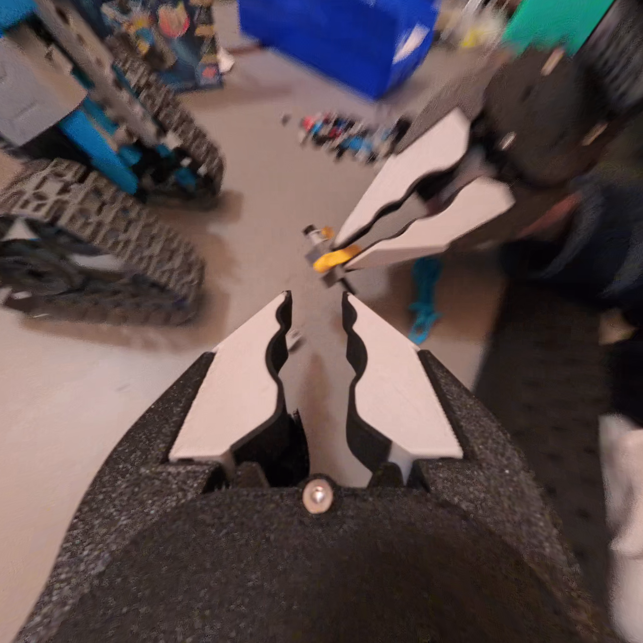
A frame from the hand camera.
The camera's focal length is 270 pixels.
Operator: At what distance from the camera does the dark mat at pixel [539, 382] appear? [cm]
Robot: Close to 20.7 centimeters.
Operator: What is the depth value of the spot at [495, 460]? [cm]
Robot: Depth: 6.2 centimeters.
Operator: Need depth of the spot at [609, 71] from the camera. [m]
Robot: That's 0.132 meters.
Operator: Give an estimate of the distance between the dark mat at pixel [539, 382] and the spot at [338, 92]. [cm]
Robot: Just about 49.3 centimeters.
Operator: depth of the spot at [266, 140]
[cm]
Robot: It's roughly 32.0 centimeters from the lens.
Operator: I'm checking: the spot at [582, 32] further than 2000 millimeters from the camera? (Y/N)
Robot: N
